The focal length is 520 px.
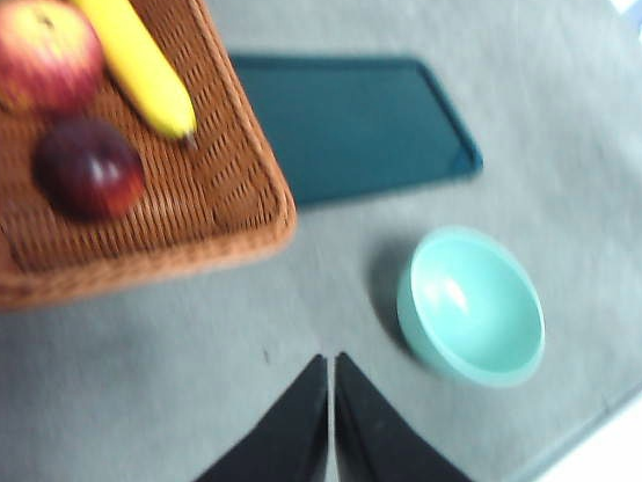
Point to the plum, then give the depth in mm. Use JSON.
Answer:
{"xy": [89, 169], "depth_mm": 297}

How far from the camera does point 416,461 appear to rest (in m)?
0.077

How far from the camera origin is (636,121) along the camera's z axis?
77.1cm

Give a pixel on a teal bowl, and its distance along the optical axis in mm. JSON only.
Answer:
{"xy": [471, 305], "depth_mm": 462}

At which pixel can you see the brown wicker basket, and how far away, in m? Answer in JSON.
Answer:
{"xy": [220, 212], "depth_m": 0.380}

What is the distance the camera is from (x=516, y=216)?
54.7 cm

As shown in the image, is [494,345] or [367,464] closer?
[367,464]

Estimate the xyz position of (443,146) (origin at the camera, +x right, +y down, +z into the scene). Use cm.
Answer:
(12.7, -9.8, 54.4)

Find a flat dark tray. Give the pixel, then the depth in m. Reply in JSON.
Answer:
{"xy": [352, 121], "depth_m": 0.504}

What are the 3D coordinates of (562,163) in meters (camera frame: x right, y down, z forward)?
(0.291, -0.093, 0.631)

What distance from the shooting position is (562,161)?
2.079ft

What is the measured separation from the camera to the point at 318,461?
0.100 metres

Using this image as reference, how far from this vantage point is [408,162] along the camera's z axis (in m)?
0.509

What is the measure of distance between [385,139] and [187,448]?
32.9cm

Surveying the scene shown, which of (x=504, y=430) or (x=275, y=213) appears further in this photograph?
(x=504, y=430)

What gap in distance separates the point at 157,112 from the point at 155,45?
0.059 meters

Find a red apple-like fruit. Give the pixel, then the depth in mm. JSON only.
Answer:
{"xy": [39, 52], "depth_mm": 310}

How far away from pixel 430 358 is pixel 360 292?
75 millimetres

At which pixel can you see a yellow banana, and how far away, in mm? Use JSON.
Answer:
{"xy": [128, 49], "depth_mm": 367}

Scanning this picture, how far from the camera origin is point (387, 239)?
1.500 feet

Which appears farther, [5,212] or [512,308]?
[512,308]

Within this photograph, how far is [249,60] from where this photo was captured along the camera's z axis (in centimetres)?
48.2

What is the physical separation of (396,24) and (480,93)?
0.418ft
